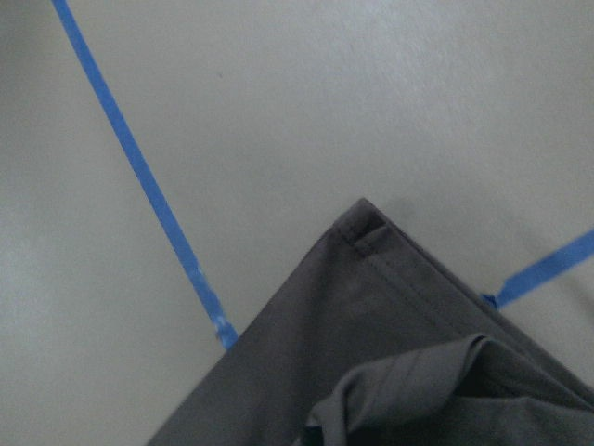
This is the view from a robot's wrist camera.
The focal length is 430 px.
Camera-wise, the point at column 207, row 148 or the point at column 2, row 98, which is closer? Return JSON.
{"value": "point at column 207, row 148"}
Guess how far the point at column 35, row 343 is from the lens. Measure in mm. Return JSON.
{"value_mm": 279}
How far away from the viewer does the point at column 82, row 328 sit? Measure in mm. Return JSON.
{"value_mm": 269}
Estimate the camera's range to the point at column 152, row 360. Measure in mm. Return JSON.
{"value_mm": 253}
